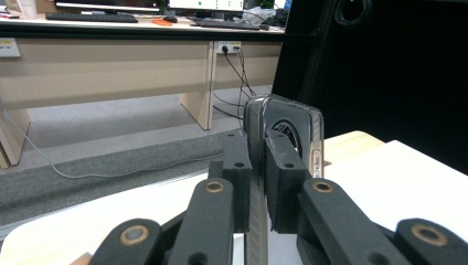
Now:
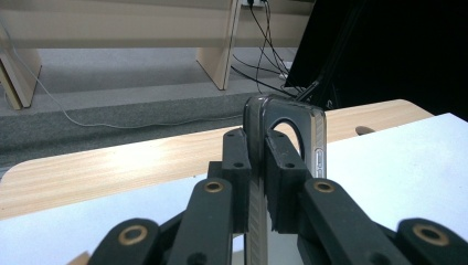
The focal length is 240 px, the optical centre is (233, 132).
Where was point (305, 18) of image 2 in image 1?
[275, 58]
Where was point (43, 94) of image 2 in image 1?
[31, 150]
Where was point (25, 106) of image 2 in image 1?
[13, 164]
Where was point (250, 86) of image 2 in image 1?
[232, 124]
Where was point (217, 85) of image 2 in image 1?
[202, 125]
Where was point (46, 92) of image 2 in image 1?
[35, 147]
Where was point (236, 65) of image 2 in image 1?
[218, 105]
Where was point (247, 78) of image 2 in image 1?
[230, 116]
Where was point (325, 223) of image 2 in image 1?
on the gripper
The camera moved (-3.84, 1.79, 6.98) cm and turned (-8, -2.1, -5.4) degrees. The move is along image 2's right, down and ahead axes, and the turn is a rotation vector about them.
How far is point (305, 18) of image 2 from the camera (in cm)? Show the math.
In image 1: (275, 58)
Lens distortion: small
With the camera's turn undone = (275, 58) rotated by (8, 2.1, 5.4) degrees = (296, 24)
Parallax in x = 296 - 305 = -9 px, too small to triangulate
Depth ~ 161.5 cm
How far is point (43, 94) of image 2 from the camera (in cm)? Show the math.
In image 1: (31, 150)
Lens distortion: small
With the camera's turn undone = (31, 150) rotated by (8, 2.1, 5.4) degrees = (45, 98)
Parallax in y = 98 - 94 = 4 px, too small to triangulate
Depth ~ 151.3 cm
